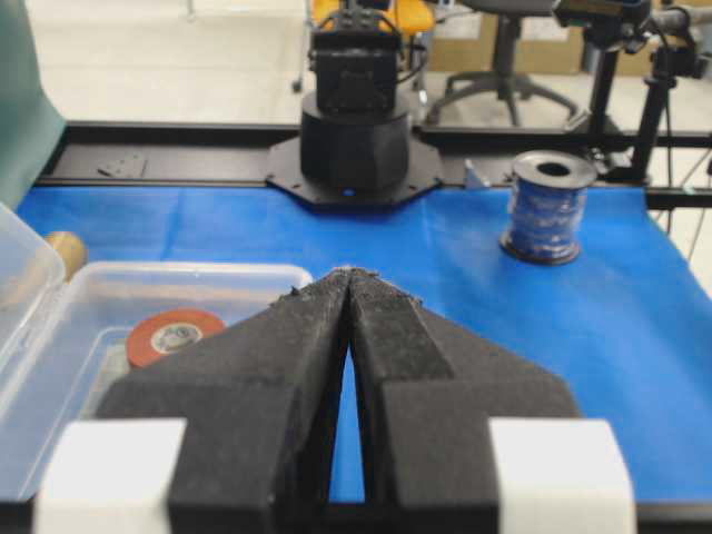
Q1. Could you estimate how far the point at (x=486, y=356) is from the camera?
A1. I'd say 102 millimeters.

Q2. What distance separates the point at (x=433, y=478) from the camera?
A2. The point at (x=433, y=478) sits about 75 millimeters away.

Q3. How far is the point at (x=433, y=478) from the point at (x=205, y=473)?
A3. It comes to 25 millimeters.

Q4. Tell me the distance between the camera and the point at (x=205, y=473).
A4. The depth is 77 millimeters.

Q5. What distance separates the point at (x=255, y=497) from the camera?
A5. The depth is 73 millimeters.

